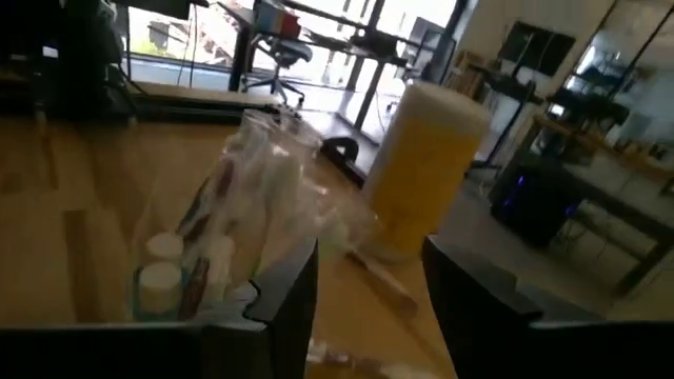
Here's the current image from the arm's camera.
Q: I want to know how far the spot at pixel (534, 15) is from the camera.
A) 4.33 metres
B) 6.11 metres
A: A)
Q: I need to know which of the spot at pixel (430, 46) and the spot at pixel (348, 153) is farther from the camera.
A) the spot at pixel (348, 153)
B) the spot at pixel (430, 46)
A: B)
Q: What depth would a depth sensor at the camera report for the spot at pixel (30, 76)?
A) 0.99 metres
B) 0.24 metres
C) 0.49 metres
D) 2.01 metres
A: C)
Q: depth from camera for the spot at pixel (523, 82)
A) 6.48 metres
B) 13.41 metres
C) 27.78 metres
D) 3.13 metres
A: D)
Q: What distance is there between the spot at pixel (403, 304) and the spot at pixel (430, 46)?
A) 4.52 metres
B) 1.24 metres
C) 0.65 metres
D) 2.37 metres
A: A)
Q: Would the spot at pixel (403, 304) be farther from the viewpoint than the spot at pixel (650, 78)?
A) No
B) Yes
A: A)
